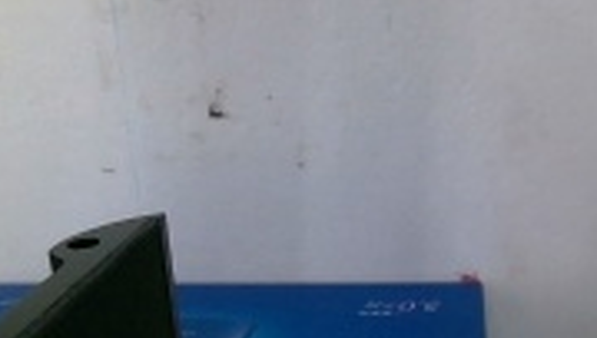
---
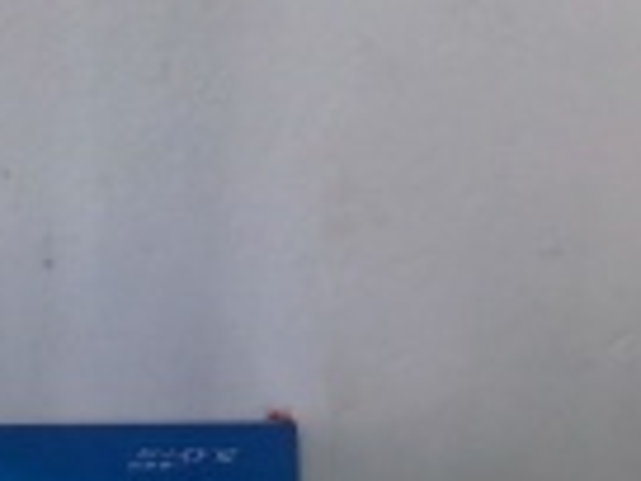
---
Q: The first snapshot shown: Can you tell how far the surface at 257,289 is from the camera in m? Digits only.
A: 0.34
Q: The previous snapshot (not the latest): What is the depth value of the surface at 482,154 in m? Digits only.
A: 0.31
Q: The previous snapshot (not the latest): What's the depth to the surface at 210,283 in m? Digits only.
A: 0.35
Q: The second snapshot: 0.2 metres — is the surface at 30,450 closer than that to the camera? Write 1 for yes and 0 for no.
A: 0
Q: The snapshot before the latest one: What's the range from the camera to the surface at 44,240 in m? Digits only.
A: 0.36
